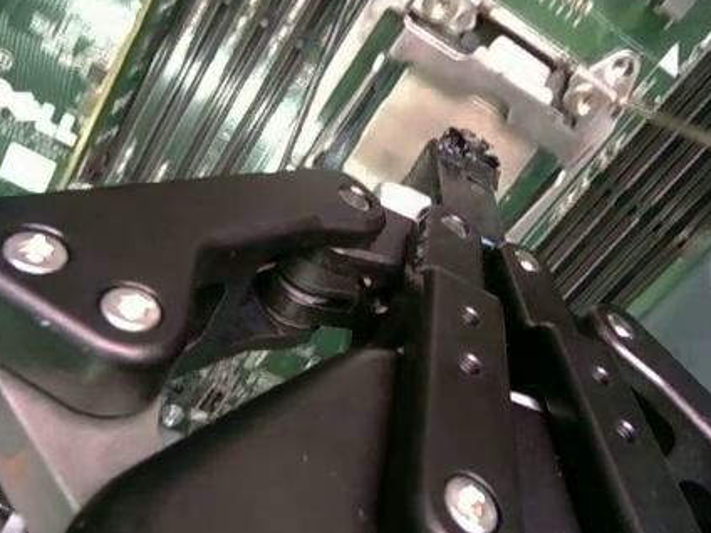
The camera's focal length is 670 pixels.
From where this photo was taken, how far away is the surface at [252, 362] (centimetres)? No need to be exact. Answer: 23 centimetres
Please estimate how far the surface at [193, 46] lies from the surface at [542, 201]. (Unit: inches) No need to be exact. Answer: 4 inches
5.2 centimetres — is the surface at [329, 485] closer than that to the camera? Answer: no
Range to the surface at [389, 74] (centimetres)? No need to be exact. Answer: 17 centimetres
